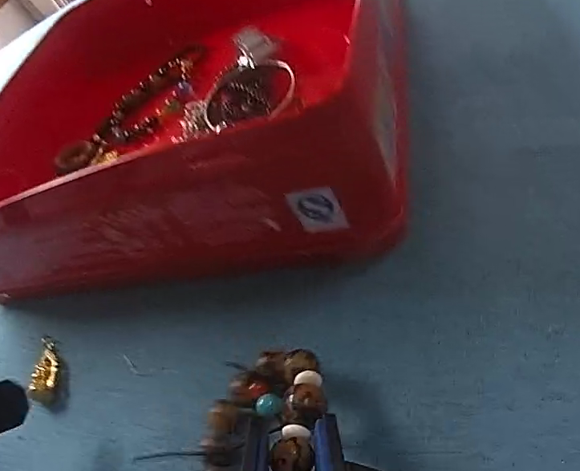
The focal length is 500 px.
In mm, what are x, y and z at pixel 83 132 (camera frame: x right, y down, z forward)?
(-149, -78, 333)

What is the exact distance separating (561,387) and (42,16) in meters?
2.19

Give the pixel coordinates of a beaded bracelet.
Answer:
(287, 456)

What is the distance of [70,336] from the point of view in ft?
0.70

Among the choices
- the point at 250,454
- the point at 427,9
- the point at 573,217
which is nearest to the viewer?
the point at 250,454

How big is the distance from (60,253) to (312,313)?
0.370 ft

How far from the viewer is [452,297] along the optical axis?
152 mm

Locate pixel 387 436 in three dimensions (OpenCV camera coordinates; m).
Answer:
(0.029, 0.058, 0.134)

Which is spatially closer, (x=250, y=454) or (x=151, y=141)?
(x=250, y=454)

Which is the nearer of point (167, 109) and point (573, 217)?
point (573, 217)

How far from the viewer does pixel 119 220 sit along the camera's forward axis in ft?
0.56

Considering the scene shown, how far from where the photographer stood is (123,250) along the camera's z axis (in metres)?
0.19

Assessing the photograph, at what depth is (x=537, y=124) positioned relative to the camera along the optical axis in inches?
7.02

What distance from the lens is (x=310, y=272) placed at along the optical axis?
18.0cm

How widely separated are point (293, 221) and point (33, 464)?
0.15 metres

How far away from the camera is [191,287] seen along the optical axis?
19.9 cm

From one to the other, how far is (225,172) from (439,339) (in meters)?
0.08

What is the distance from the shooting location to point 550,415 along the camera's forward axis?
0.12 m
